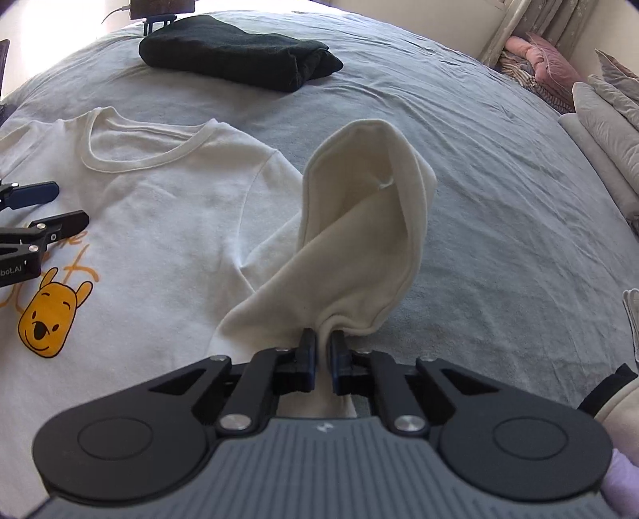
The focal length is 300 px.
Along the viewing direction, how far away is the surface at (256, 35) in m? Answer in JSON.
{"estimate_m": 0.345}

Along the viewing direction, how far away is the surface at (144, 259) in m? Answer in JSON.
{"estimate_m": 0.161}

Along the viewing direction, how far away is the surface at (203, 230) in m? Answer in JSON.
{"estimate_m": 0.185}

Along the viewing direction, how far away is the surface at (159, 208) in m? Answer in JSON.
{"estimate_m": 0.184}

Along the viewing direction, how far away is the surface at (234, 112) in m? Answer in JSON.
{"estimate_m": 0.270}

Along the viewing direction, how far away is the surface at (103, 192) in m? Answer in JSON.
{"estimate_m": 0.179}

